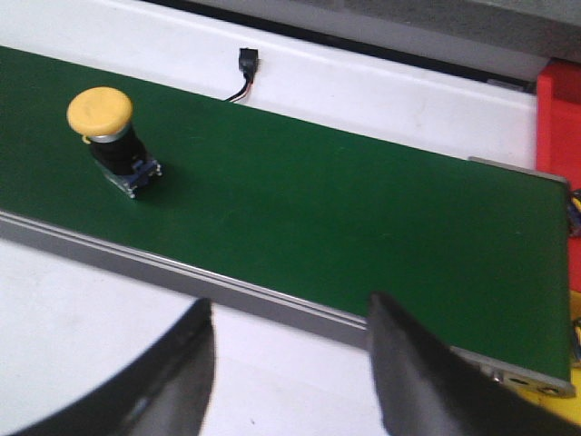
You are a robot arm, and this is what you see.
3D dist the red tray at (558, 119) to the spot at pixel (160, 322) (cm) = 43.1
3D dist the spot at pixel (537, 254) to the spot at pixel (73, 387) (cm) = 34.4
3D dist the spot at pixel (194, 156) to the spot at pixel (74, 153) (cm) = 9.1
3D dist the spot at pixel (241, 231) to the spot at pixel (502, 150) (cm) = 28.3
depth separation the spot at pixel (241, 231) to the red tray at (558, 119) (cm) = 14.4
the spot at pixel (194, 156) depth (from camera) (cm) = 34.6
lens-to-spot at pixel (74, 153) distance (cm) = 34.4
